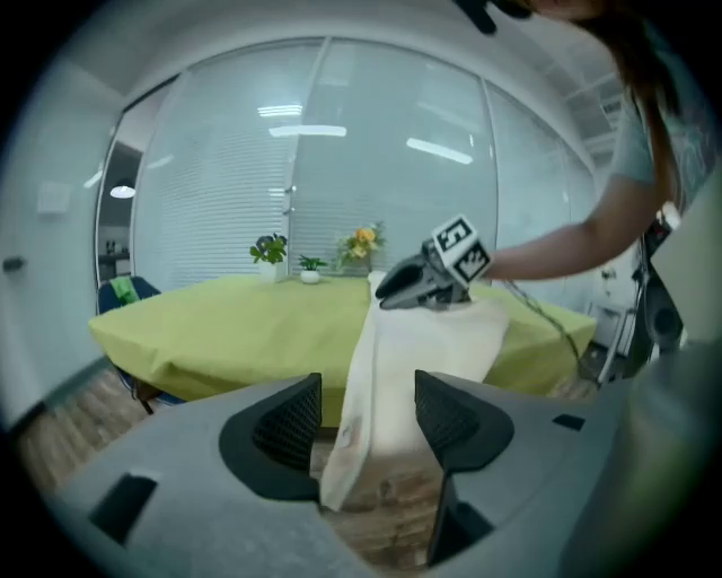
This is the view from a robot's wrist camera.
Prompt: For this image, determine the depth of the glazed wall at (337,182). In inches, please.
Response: Around 25.8 inches

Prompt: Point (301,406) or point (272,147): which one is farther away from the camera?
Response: Point (272,147)

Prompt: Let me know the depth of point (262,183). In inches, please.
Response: Around 23.7 inches

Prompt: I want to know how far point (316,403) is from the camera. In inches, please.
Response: Around 3.3 inches

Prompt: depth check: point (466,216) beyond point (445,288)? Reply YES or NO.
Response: YES

